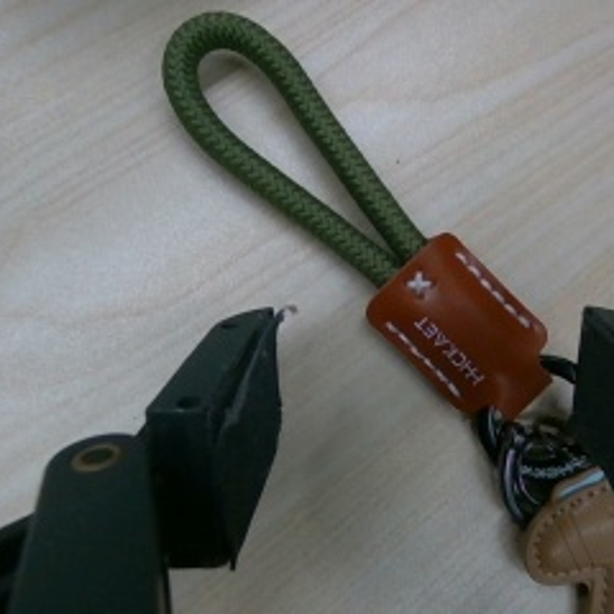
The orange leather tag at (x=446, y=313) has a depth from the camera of 11.2 cm.
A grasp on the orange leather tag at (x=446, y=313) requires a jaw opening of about 2.4 cm.
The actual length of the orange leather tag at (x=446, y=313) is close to 3.8 cm.
